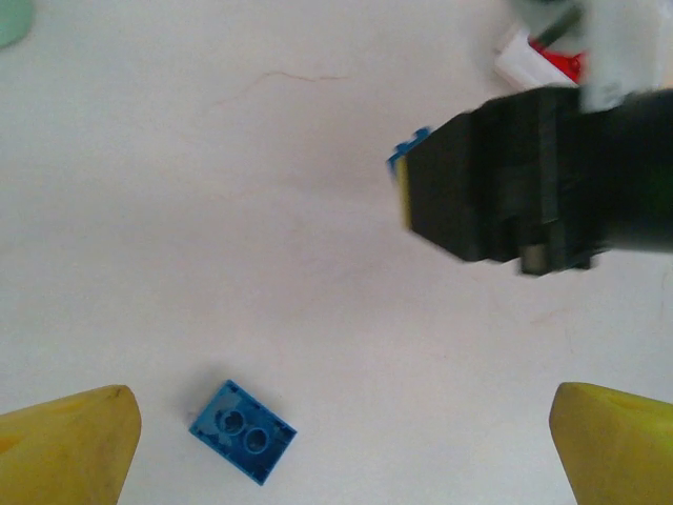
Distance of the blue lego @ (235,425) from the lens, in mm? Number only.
217
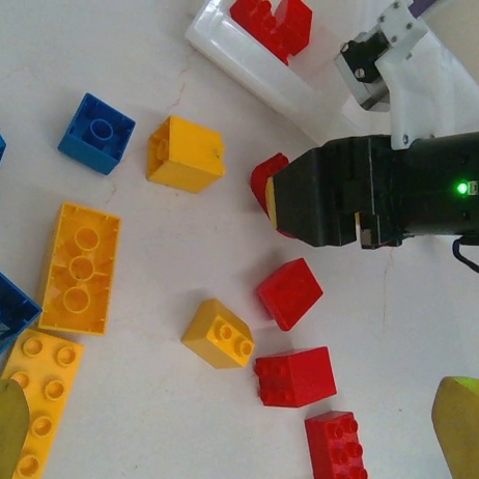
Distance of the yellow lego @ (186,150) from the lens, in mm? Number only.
248
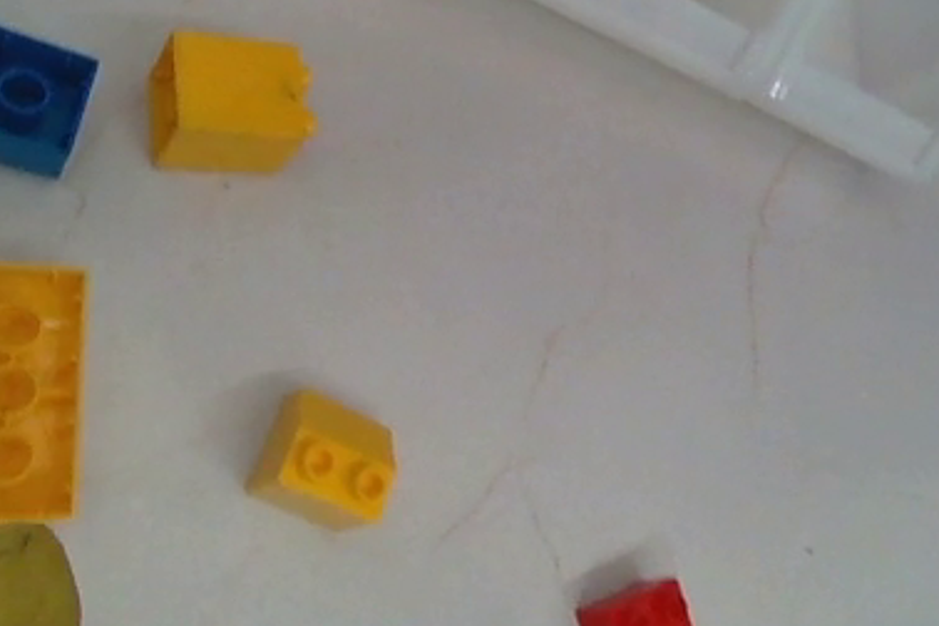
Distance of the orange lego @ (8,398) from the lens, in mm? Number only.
238
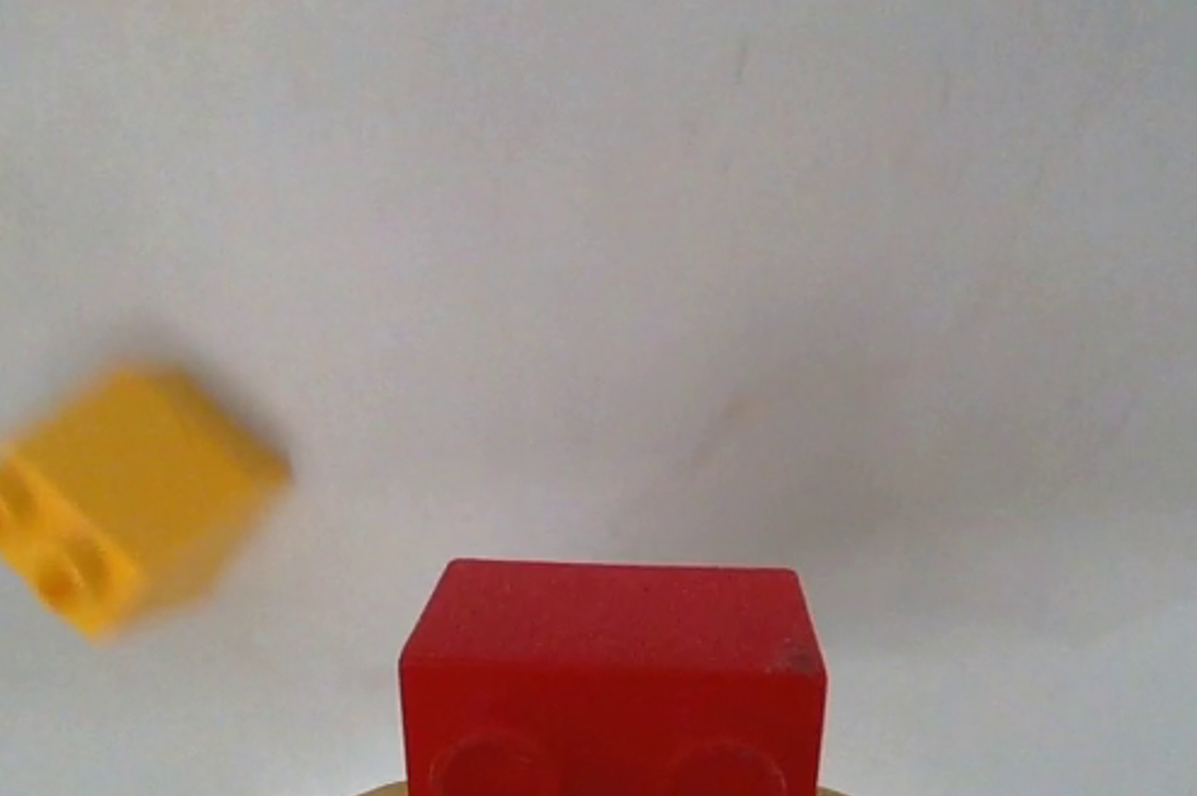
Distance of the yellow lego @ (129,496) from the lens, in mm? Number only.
145
